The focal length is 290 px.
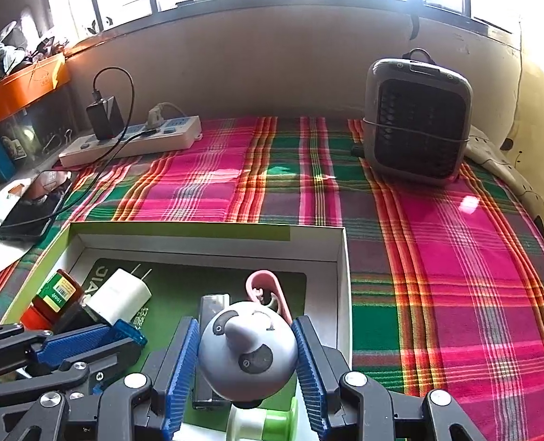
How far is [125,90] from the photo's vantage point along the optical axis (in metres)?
0.504

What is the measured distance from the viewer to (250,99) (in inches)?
19.20

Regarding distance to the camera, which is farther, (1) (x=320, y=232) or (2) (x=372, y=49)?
(2) (x=372, y=49)

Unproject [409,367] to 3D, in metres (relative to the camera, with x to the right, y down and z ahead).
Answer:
(0.088, 0.088, 0.149)

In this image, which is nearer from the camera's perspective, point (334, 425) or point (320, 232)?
point (334, 425)

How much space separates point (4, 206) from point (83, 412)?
38.3 cm

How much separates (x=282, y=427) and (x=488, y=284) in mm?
201

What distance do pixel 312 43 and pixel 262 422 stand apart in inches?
19.34

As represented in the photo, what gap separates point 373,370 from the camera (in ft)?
0.497

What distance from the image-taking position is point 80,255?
0.770 feet

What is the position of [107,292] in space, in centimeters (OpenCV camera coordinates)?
(-11.6, 4.9, 17.7)

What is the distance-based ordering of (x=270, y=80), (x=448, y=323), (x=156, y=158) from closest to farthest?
(x=448, y=323)
(x=156, y=158)
(x=270, y=80)

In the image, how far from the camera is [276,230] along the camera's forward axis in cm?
20.2

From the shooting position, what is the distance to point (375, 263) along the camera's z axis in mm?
216

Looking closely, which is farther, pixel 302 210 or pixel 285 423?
pixel 302 210

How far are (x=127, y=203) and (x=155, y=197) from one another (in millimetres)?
34

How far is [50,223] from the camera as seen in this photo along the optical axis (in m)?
0.279

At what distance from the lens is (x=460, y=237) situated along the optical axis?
234 mm

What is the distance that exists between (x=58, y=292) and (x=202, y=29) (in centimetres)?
46.7

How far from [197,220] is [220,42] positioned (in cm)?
35.2

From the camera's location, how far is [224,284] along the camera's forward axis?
0.205 m

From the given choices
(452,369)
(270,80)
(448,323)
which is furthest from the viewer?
(270,80)

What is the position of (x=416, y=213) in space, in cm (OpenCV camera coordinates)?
(14.2, -1.0, 26.2)
